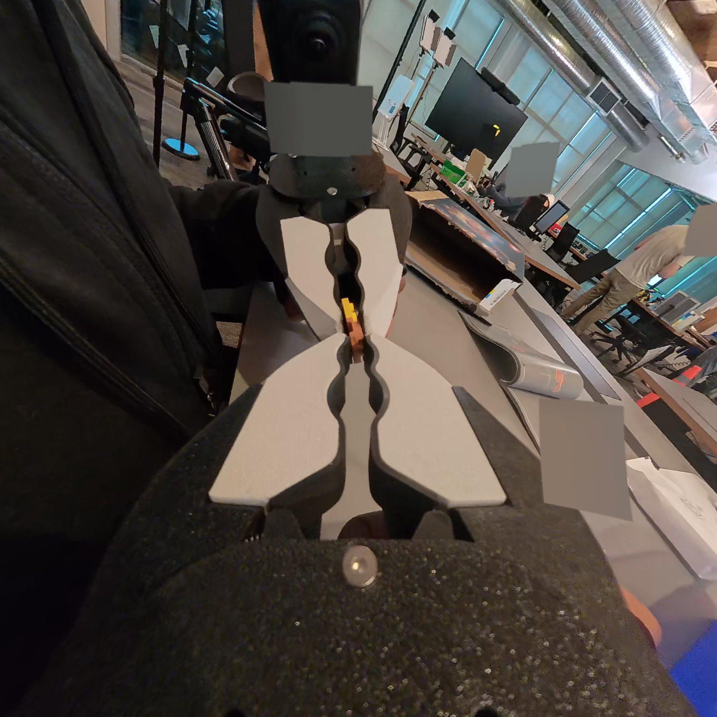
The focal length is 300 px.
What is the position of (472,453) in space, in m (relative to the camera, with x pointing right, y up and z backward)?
(0.028, -0.023, -0.074)

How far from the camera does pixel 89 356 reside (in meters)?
0.10

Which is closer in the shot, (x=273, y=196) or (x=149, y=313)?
(x=149, y=313)

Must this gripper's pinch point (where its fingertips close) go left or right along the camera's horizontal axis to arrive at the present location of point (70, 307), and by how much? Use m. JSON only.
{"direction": "left", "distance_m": 0.091}

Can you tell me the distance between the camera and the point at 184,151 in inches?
88.38

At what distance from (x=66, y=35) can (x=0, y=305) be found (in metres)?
0.10

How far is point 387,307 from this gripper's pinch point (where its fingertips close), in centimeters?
2.6

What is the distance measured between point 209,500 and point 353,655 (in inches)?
1.54

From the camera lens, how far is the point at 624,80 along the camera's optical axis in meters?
4.55

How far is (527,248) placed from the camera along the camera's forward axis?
2.52 metres

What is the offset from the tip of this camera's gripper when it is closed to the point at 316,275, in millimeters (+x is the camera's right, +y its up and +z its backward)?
(-22, 35, -15)

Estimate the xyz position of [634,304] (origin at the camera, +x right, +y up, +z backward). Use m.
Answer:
(3.404, 0.665, -3.708)

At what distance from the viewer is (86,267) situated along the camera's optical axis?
0.333 feet

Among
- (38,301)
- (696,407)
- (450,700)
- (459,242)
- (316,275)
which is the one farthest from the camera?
(696,407)

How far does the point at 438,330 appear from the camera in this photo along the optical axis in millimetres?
410

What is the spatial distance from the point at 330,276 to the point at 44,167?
0.348ft

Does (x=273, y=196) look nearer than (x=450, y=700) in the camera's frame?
No

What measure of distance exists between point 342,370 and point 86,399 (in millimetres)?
88

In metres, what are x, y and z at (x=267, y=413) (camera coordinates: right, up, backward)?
(-0.026, -0.015, -0.084)

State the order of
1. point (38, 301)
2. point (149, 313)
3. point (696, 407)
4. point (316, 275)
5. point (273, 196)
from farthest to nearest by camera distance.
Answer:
point (696, 407) → point (273, 196) → point (316, 275) → point (149, 313) → point (38, 301)

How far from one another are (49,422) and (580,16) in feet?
21.90

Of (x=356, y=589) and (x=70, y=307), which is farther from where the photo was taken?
(x=70, y=307)

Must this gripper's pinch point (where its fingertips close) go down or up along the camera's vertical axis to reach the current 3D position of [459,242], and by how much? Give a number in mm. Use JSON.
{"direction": "up", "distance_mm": 275}

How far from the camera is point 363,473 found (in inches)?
8.24

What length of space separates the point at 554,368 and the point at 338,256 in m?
0.35

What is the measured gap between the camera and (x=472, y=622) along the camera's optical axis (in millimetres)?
44

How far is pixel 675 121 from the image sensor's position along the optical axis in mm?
4870
